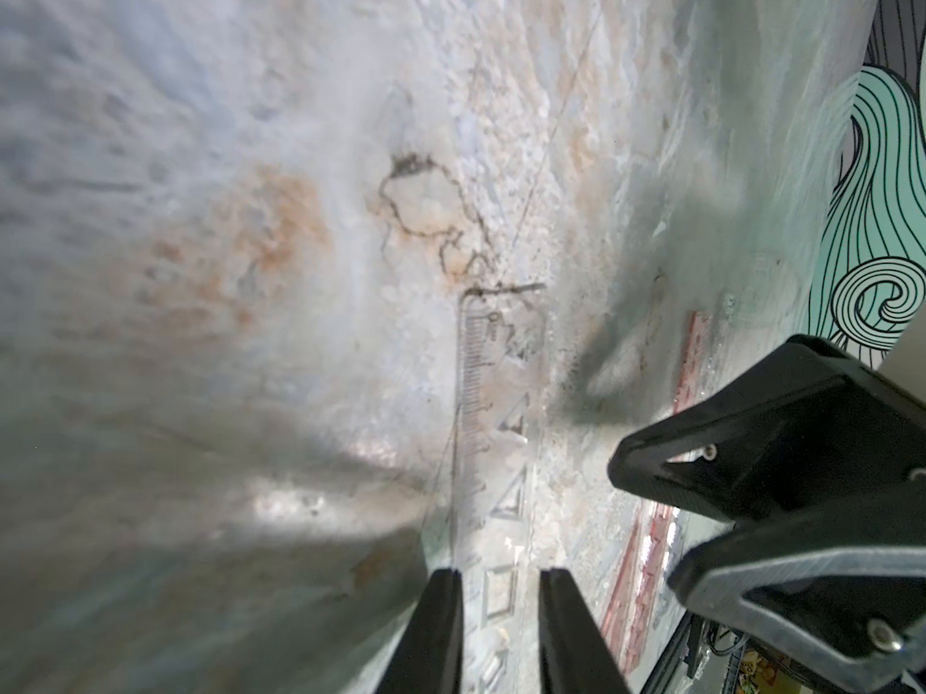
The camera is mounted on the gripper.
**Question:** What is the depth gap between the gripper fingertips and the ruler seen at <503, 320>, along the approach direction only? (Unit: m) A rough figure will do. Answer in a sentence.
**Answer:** The approach-axis offset between the TCP and the ruler seen at <503, 320> is 0.03 m.

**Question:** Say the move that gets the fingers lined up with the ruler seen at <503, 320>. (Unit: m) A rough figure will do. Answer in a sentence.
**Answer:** Depth aside, aligning with the ruler seen at <503, 320> needs a move of 0.00 m to the right and 0.05 m up.

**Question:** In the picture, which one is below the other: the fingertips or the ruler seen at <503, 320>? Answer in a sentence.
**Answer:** The fingertips appear below the ruler seen at <503, 320> in the picture.

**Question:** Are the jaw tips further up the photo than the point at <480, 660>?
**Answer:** Yes.

